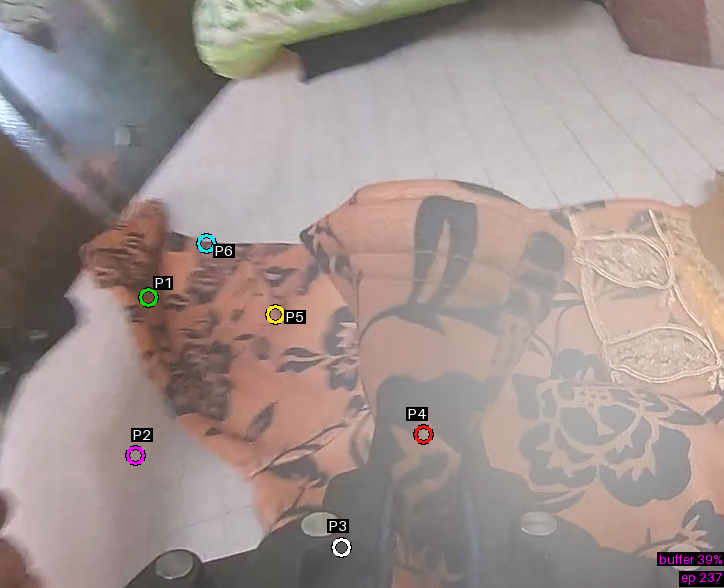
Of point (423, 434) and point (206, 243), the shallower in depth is point (423, 434).
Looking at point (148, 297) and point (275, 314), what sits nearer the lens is point (275, 314).
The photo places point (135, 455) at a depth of 32.7 cm.
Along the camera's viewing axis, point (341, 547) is 7.5 cm out.
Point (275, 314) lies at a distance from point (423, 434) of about 20.9 cm.
